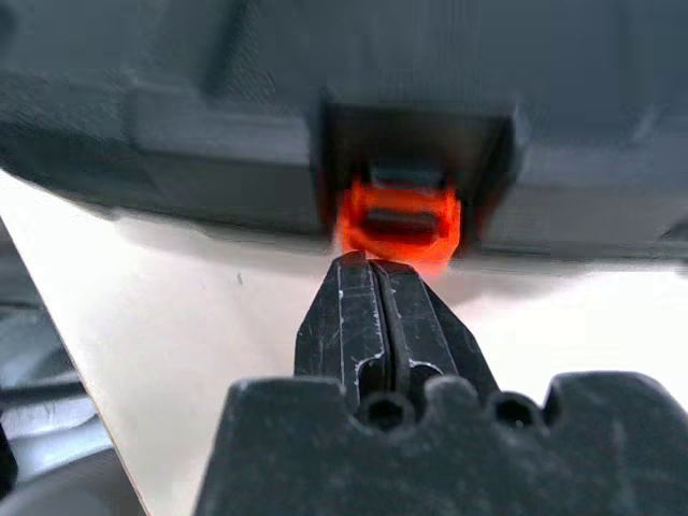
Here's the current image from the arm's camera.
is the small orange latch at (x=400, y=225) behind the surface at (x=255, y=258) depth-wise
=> no
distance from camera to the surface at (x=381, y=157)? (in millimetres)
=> 88 millimetres
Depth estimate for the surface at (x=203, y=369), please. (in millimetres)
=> 127 millimetres
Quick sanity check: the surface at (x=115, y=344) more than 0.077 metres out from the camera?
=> yes
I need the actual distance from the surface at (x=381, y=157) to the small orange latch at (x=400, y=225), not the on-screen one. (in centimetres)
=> 1.6 centimetres
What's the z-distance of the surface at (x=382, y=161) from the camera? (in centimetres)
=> 8.9 centimetres
